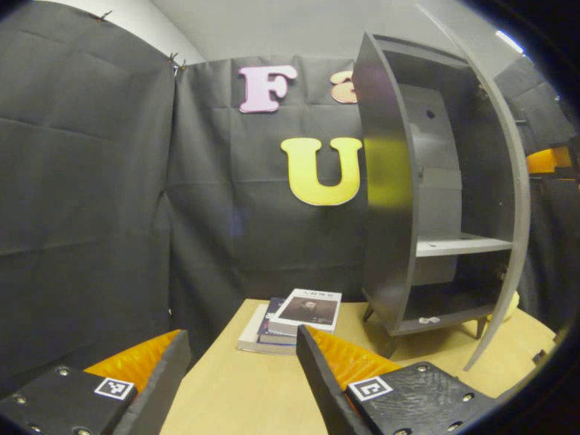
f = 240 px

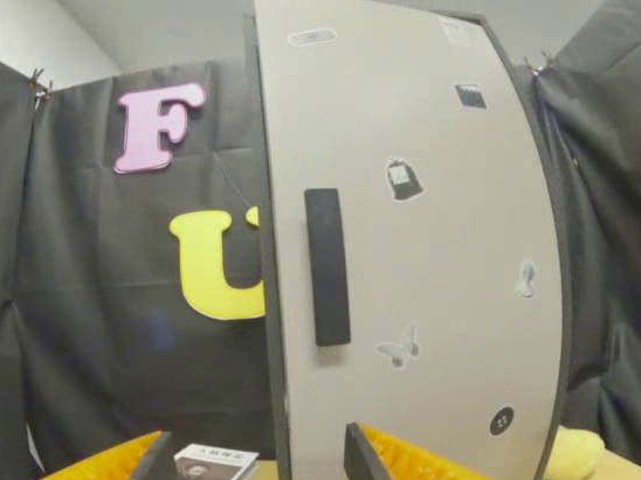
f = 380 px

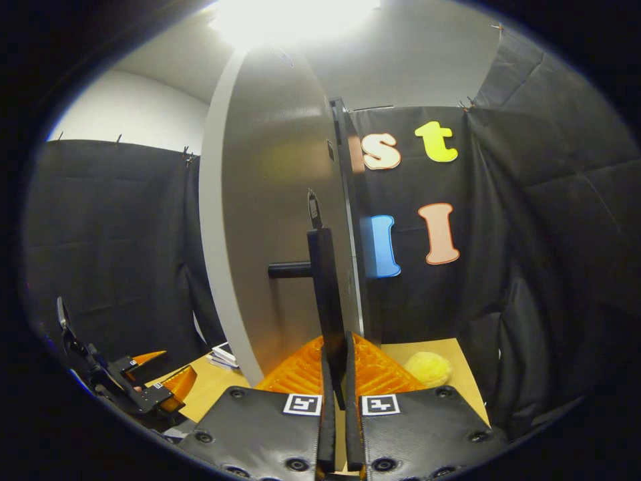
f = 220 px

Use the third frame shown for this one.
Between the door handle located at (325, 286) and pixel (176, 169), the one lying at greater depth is pixel (176, 169).
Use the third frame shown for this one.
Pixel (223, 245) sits 91mm from the camera.
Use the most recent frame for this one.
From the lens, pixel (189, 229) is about 1018mm away.
